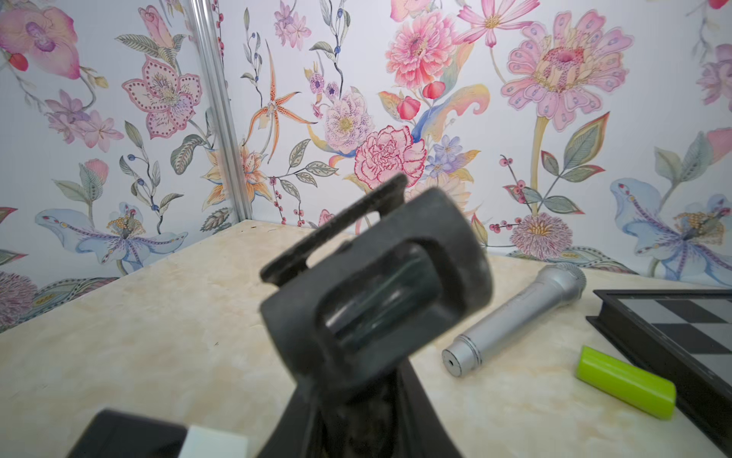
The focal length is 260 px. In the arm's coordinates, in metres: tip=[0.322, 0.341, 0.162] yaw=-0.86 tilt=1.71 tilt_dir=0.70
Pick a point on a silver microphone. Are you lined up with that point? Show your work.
Silver microphone: at (514, 317)
Going straight down, the gripper lands: below the picture
Error right in the picture ≈ 0.169 m
Error up in the picture ≈ 0.170 m
Picture right, in the arm's axes = (cos(yaw), sin(yaw)) = (cos(-0.86), sin(-0.86)) = (0.652, -0.758)
Picture up, in the arm's axes = (-sin(yaw), cos(yaw)) = (0.758, 0.652)
Move = error right * picture right + error up * picture up = 0.169 * (0.652, -0.758) + 0.170 * (0.758, 0.652) = (0.239, -0.017) m
Target = tip + move = (0.322, 0.341) + (0.239, -0.017) = (0.561, 0.324) m
Distance to move = sqrt(0.239^2 + (-0.017)^2) = 0.240 m
Lined up (within 0.02 m)? 0.240 >= 0.02, so no
